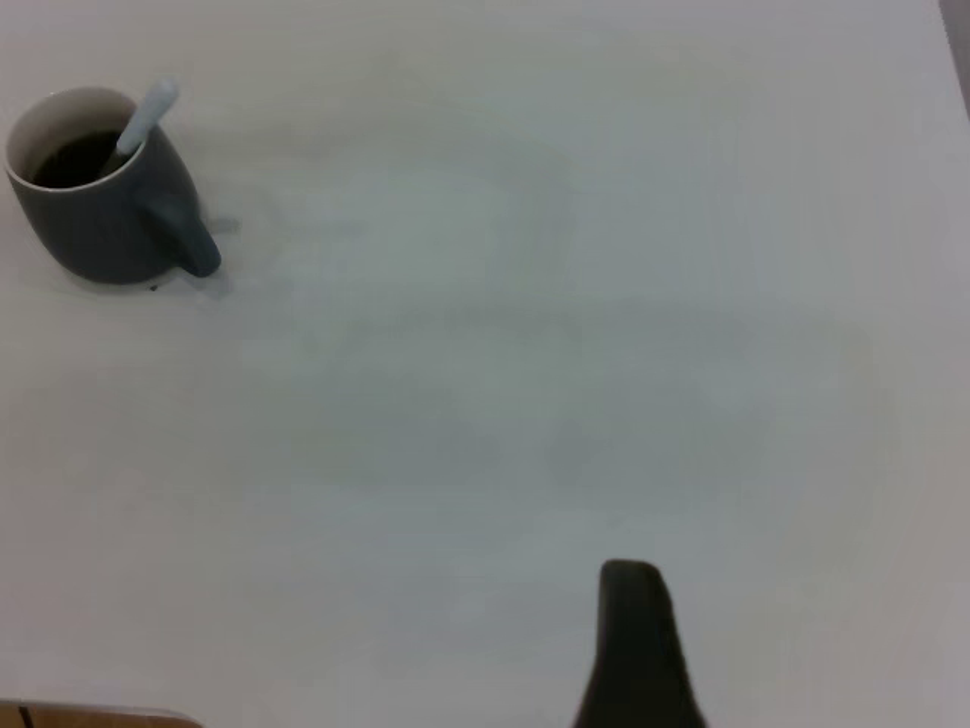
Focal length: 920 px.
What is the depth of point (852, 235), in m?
0.591
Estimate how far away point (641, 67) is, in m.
0.668
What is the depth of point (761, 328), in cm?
55.7
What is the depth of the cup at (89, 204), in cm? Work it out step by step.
Actual span ≈ 9.5 cm
Edge pixels: (34, 232), (179, 160)
Span in the image = √((179 − 34)² + (232 − 160)²) = 162 px
Distance from the camera = focal length × actual span / span in the image = 920 × 9.5 / 162 = 54.0 cm
